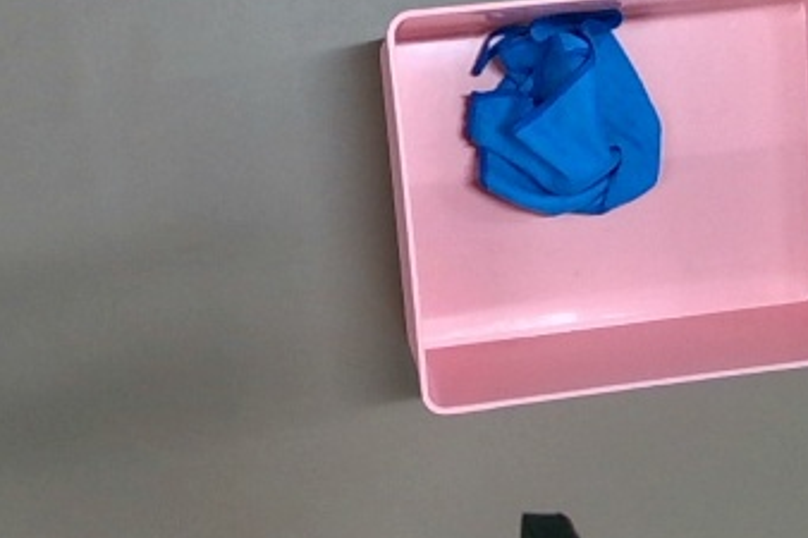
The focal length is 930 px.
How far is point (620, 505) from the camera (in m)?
0.684
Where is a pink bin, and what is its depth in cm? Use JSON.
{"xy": [773, 252], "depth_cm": 66.6}
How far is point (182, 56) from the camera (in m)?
0.627
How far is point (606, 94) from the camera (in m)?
0.601
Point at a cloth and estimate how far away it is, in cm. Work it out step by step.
Location: (567, 132)
Edges: (471, 140), (647, 96)
Apparent size = √((647 - 471)² + (140 - 96)²) = 181 px
Actual size ≈ 12.1 cm
Depth = focal length · actual size / apparent size = 930 · 12.1 / 181 = 62.2 cm
